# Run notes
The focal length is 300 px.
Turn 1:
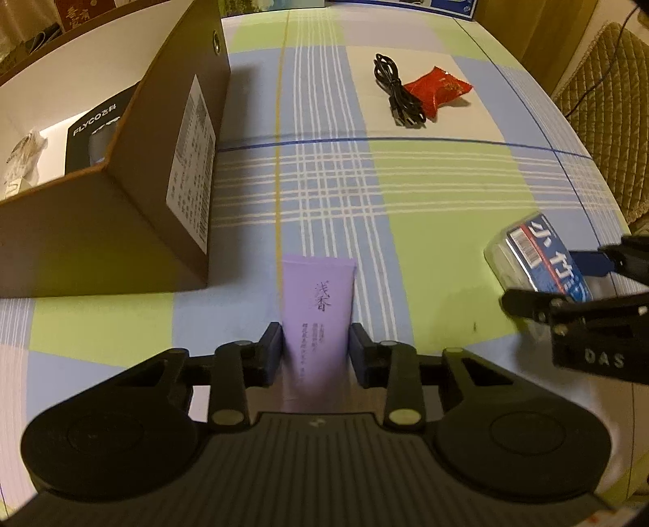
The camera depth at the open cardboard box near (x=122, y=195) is 0.088 metres.
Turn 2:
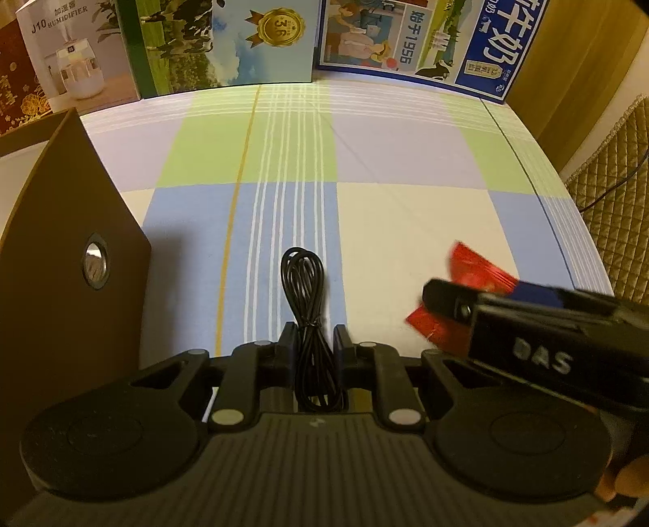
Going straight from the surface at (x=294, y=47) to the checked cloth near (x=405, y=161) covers 0.170 metres.
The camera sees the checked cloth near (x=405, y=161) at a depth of 0.253 metres.
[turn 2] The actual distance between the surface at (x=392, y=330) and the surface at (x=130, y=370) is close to 0.158 metres.
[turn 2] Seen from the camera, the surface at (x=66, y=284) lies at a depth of 0.088 metres.
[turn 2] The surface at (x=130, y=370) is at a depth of 0.137 metres.
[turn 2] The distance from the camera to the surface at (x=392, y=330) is 0.180 metres.
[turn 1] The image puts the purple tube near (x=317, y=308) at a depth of 0.129 metres.
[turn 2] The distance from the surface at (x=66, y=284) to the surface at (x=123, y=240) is 0.059 metres.
